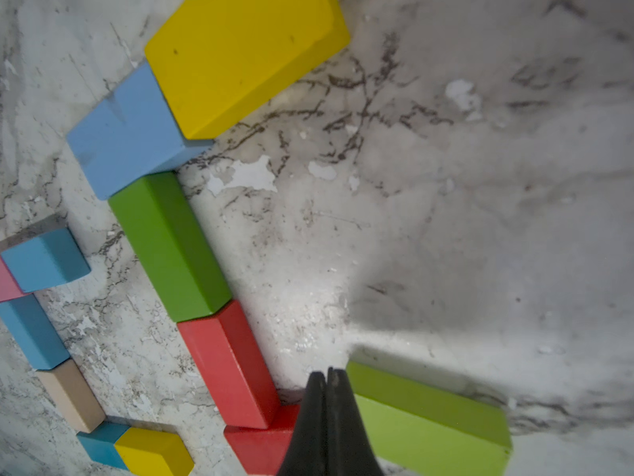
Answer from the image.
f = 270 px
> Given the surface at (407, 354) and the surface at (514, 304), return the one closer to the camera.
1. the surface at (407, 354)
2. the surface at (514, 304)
2
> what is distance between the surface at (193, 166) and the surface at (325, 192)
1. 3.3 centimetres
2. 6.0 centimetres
2
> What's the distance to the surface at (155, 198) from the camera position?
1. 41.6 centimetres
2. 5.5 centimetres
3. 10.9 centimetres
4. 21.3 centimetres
3
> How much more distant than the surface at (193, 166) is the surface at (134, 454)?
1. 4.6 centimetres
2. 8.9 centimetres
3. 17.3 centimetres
2
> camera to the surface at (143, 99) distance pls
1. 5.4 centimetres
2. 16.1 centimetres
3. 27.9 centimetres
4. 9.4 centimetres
4
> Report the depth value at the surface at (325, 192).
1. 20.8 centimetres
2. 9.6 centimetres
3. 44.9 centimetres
2
